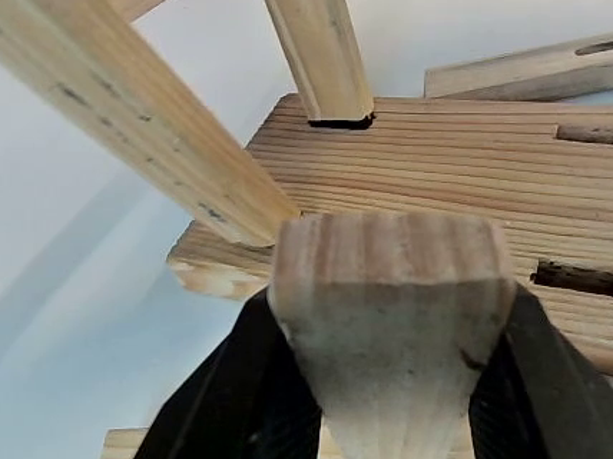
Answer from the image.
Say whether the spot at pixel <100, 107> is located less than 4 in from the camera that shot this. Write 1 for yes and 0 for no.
0
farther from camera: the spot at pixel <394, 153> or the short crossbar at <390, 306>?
spot at pixel <394, 153>
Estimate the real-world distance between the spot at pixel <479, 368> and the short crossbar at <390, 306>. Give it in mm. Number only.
21
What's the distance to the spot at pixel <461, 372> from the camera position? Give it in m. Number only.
0.067
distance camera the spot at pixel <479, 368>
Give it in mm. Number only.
66
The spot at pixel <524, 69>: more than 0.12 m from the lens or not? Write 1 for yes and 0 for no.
1
